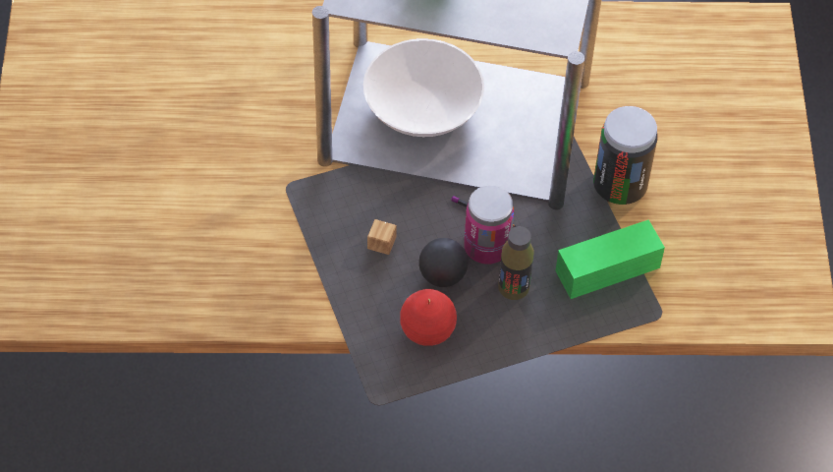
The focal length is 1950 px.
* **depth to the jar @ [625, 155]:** 9 ft
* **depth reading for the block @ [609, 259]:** 9 ft
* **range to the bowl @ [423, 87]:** 9 ft
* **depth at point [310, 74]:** 9 ft
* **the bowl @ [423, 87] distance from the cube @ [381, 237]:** 1 ft
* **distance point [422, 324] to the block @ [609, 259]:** 1 ft
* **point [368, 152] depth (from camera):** 9 ft
